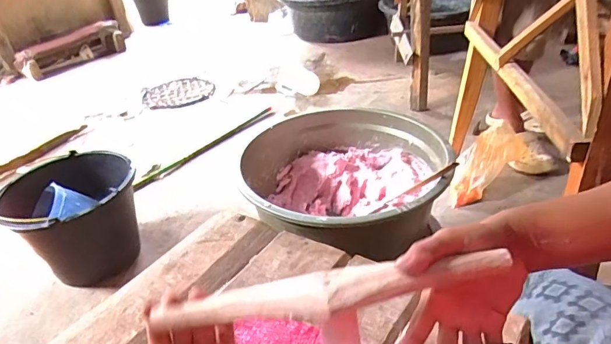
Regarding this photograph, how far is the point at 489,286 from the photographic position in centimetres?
39.1

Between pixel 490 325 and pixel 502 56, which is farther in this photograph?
pixel 502 56

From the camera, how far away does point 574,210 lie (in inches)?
15.03

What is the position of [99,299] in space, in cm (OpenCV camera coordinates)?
(-49.4, 30.6, 105.1)

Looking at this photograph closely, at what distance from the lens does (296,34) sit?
8.175ft

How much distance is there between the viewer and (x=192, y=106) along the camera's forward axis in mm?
2030

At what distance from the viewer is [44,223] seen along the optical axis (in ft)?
3.05

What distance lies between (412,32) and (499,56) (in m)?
0.80

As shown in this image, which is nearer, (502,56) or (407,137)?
(502,56)

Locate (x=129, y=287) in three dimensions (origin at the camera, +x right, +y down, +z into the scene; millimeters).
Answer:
(-258, 170, 641)

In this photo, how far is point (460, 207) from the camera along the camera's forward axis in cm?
122.1

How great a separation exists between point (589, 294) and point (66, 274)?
1.09m

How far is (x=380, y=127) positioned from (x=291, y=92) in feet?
3.38

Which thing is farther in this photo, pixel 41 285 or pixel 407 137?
pixel 41 285

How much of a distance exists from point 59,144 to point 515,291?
185.6cm

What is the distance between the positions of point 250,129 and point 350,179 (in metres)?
0.82

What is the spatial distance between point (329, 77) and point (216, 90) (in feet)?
1.78

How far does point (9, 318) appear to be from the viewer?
3.418 feet

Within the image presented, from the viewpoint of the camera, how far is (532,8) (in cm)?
107.7

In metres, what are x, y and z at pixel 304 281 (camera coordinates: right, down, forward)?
(-0.001, 0.090, 0.358)

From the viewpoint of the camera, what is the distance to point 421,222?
91.3cm

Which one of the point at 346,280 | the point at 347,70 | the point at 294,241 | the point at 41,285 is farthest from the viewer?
the point at 347,70

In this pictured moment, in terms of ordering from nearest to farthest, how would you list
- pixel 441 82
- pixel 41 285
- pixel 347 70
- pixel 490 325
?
pixel 490 325
pixel 41 285
pixel 441 82
pixel 347 70
